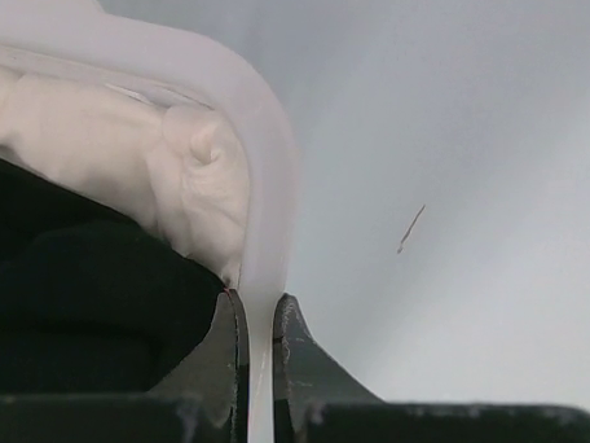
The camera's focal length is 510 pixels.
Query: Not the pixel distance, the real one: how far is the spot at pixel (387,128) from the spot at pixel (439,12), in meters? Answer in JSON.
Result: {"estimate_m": 0.049}
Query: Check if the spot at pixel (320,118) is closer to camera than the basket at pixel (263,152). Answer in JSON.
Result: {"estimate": false}
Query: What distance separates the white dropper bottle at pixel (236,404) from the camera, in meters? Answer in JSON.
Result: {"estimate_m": null}
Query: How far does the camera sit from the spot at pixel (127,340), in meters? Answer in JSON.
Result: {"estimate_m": 0.172}
